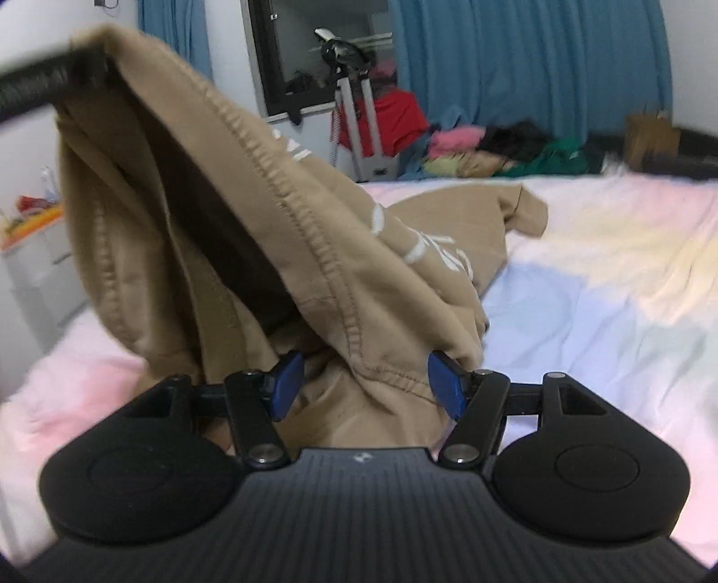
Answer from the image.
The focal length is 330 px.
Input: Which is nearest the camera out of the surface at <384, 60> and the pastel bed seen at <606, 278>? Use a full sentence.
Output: Measured from the camera, the closer of the surface at <384, 60> and the pastel bed seen at <606, 278> is the pastel bed seen at <606, 278>.
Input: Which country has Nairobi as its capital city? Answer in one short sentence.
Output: Nairobi is the capital of Kenya.
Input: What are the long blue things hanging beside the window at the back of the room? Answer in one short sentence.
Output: They are curtains.
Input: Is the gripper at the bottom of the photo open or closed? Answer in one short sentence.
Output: The gripper is open.
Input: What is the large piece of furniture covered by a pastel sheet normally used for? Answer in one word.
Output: Sleeping
